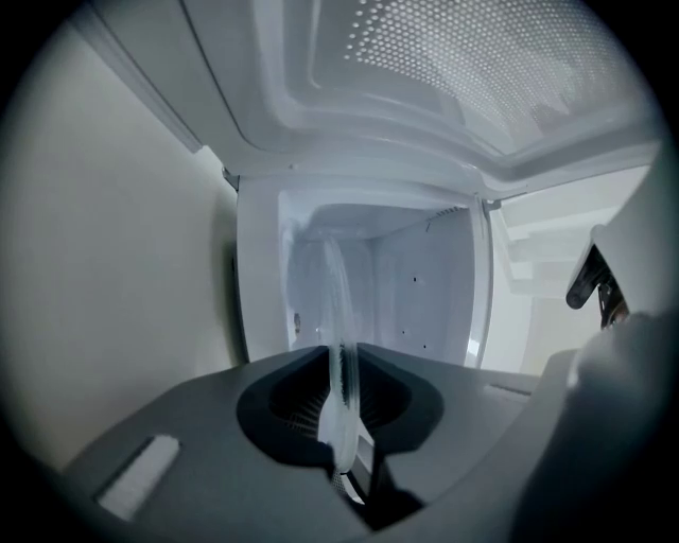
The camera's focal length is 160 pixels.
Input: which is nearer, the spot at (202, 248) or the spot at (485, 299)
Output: The spot at (202, 248)
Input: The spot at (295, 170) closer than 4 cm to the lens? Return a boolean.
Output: False
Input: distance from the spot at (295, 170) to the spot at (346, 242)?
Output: 26.8 cm
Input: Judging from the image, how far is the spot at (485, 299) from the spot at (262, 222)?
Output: 21.8 cm
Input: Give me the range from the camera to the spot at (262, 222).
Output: 9.6 cm
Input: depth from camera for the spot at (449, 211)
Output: 14.3 cm
